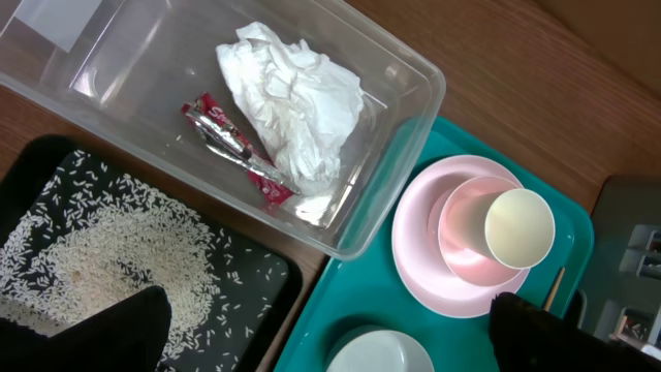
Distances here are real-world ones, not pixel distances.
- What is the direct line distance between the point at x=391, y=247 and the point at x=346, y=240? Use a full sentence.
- Taking depth into account, the point at x=391, y=247 and the point at x=346, y=240 are 6.2 centimetres apart.
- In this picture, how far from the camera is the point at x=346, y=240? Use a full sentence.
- The range from the camera to the point at x=346, y=240 is 35.7 centimetres.
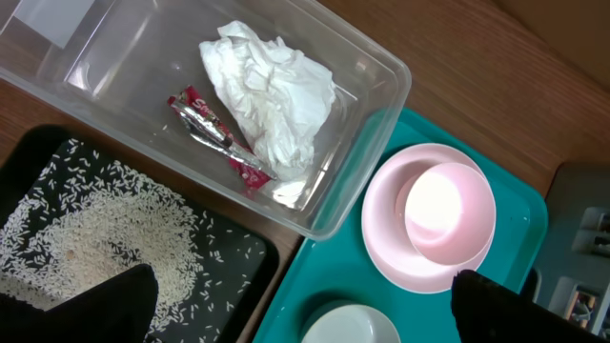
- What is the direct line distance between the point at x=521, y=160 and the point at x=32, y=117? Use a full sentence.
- Taking depth into account, the point at x=521, y=160 and the point at x=32, y=117 are 60.3 centimetres apart.
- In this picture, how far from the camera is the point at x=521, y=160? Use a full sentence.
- The range from the camera to the point at x=521, y=160 is 43.9 centimetres.
